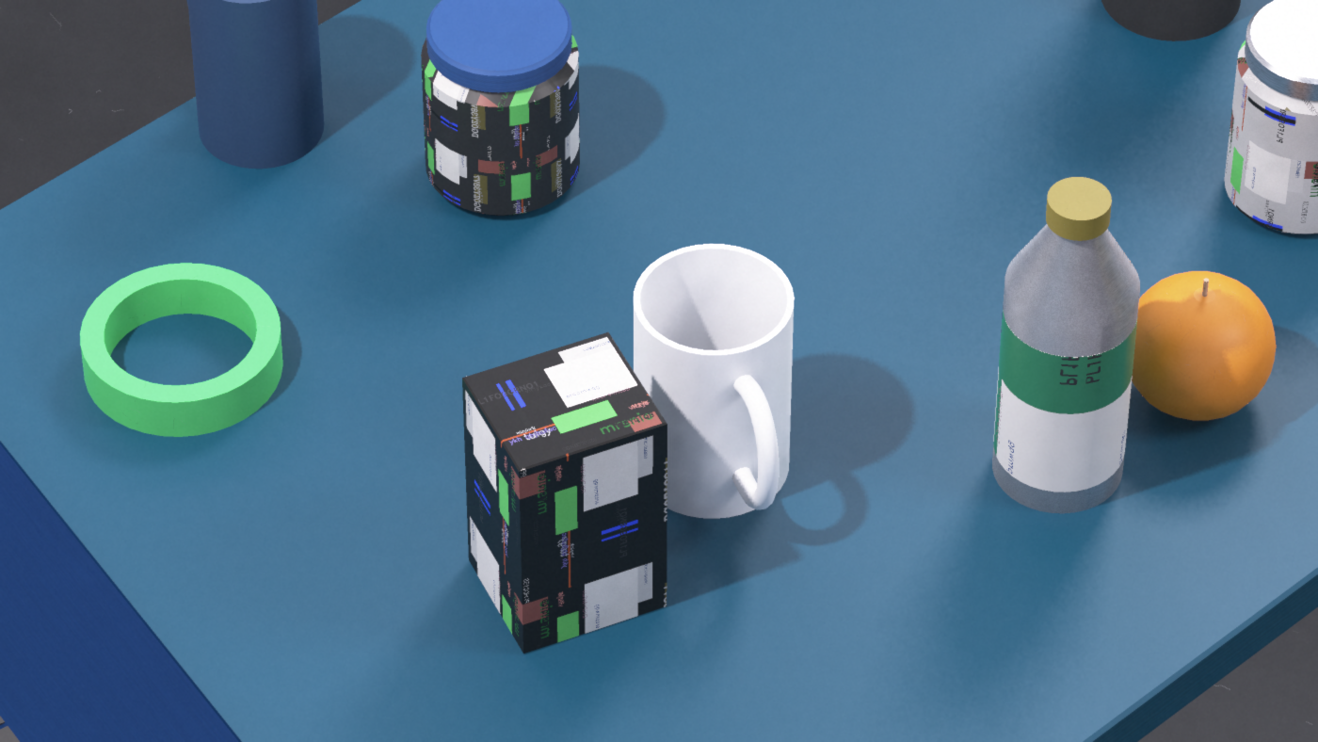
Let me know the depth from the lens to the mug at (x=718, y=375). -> Around 2.37m.
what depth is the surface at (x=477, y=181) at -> Maybe 2.57m.
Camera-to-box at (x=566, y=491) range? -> Close to 2.32m.
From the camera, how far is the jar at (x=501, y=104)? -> Somewhere near 2.54m.
